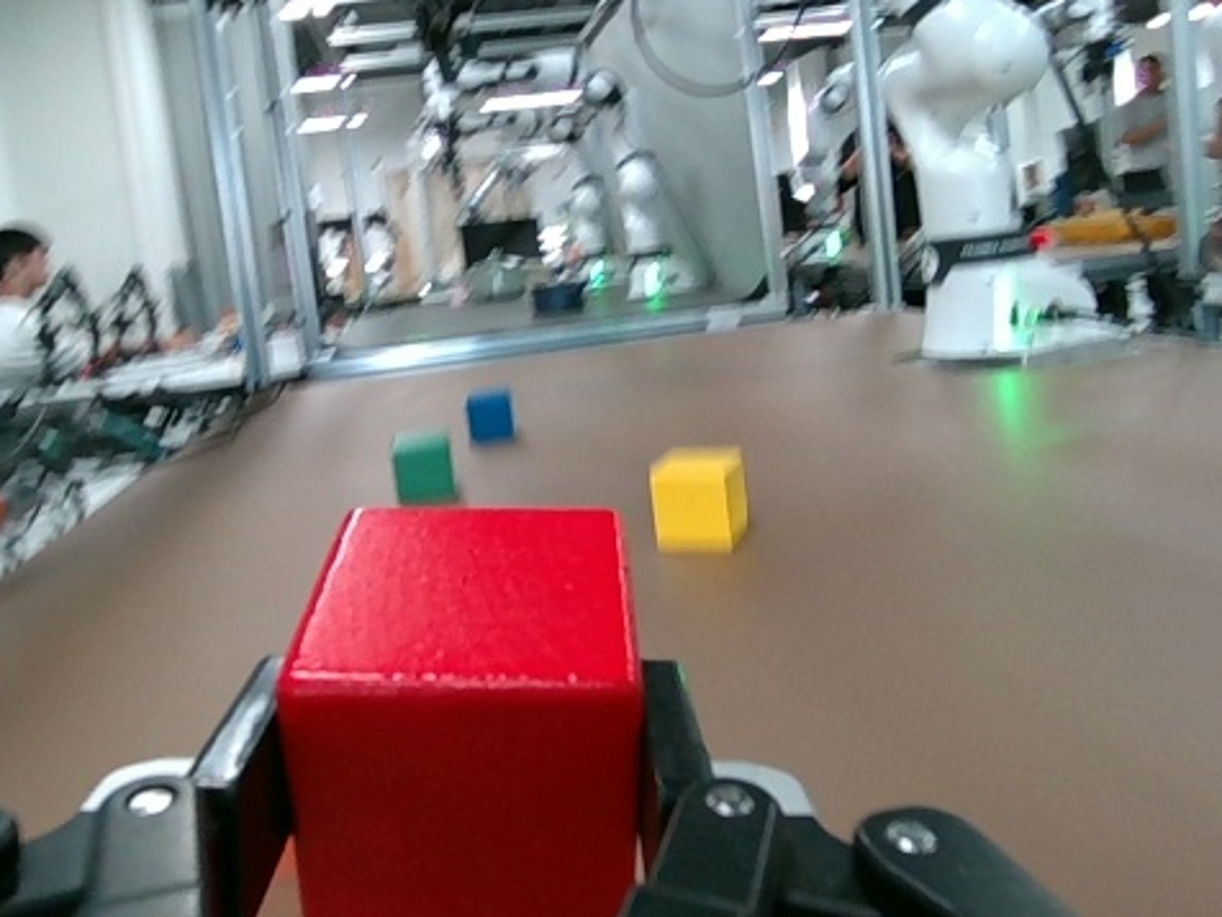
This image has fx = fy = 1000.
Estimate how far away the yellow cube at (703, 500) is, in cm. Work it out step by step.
True size ≈ 5.9 cm
Endpoints: (653, 500), (745, 500)
Apparent size = 745 - 653 = 92 px
Depth = focal length · true size / apparent size = 1000 · 5.9 / 92 = 64.1 cm
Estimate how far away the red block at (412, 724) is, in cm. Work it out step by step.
True size ≈ 4.7 cm
Endpoints: (283, 724), (640, 724)
Apparent size = 640 - 283 = 357 px
Depth = focal length · true size / apparent size = 1000 · 4.7 / 357 = 13.2 cm
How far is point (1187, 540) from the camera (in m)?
0.535
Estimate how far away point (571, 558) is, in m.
0.155
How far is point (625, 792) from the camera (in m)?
0.132
